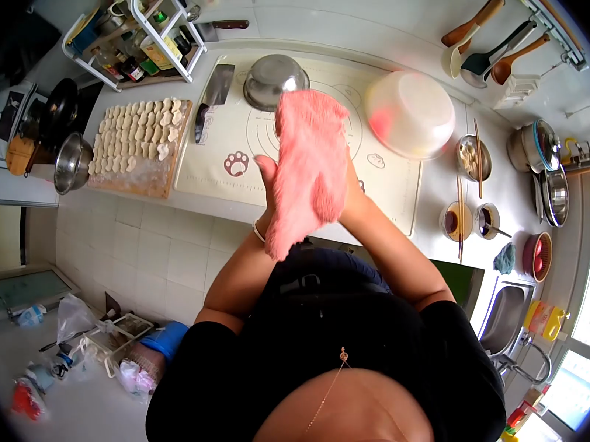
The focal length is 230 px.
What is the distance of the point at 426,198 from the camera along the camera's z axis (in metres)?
0.577

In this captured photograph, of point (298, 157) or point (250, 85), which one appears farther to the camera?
point (250, 85)

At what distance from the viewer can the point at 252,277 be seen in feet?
0.997

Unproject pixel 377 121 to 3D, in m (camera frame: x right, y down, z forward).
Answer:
(0.229, -0.278, 0.557)

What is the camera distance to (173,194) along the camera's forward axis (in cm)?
59.8

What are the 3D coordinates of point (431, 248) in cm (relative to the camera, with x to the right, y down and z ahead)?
(39.3, 7.8, 56.3)

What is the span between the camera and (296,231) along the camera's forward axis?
0.844ft

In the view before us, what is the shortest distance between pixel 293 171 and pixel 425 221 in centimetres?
53.0

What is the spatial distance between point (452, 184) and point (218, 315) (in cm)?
70.7

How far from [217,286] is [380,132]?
0.553 metres

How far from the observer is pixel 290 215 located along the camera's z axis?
0.229 metres

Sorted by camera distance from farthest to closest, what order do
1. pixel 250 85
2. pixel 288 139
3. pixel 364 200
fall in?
pixel 250 85, pixel 364 200, pixel 288 139

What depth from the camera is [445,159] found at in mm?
569

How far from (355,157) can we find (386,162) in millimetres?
89

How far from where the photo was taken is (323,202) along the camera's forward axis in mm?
249

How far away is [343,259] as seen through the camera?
0.447 meters

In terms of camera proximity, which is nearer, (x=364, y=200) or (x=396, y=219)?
(x=364, y=200)

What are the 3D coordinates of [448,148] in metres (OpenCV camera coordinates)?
(0.476, -0.229, 0.562)

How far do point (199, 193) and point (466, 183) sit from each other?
81.7cm

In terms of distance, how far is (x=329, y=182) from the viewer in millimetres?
234

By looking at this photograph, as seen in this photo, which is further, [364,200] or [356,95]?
[356,95]

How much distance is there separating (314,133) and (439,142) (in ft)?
1.648

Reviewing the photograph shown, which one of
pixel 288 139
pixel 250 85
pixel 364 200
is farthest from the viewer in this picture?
pixel 250 85
